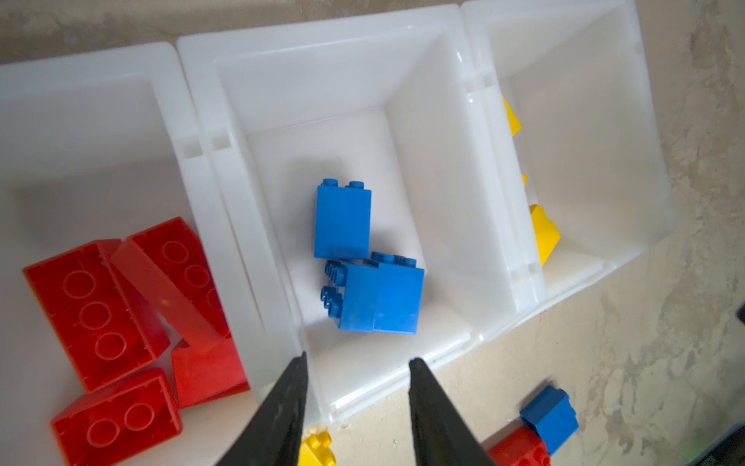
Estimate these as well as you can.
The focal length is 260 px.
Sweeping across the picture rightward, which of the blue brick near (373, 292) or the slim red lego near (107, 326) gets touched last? The blue brick.
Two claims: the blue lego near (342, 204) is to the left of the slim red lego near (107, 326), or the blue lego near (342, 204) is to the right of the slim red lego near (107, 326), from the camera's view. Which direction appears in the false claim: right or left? Left.
